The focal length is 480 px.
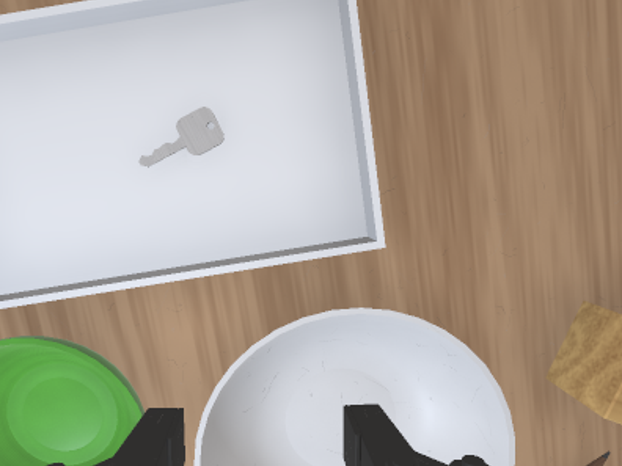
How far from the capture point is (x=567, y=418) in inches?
11.88

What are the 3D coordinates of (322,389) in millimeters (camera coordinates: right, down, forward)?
(6, 93, 279)

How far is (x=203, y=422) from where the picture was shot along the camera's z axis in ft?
0.75

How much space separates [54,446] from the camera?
26.5 cm

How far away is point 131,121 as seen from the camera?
25.3cm

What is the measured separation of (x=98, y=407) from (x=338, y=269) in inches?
6.43

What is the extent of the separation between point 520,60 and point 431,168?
0.07 meters

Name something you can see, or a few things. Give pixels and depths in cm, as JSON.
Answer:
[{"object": "bowl", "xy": [296, 436], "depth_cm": 28.1}, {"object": "tray", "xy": [107, 94], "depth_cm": 25.1}, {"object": "key", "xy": [190, 137], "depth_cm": 25.4}]

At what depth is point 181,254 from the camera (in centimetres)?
26.3

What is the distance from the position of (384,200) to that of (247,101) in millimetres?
93

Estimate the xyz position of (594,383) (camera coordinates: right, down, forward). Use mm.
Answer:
(148, 80, 261)

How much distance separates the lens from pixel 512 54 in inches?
10.82

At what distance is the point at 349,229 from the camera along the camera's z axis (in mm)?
272

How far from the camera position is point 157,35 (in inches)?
9.86
